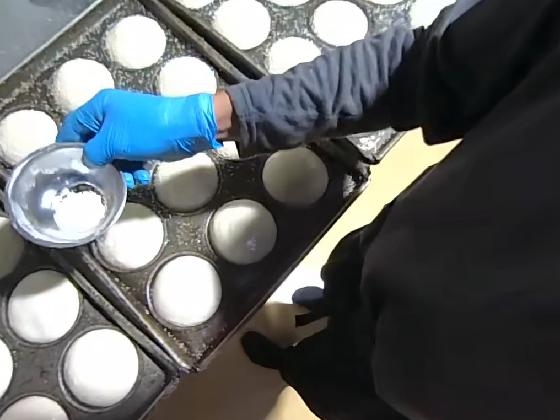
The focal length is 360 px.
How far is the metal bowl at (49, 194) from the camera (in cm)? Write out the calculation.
Endpoints: (4, 193), (127, 193)
Physical span ≈ 12.9 cm
Span in the image = 127 - 4 = 123 px
Depth = focal length × physical span / span in the image = 360 × 12.9 / 123 = 37.8 cm
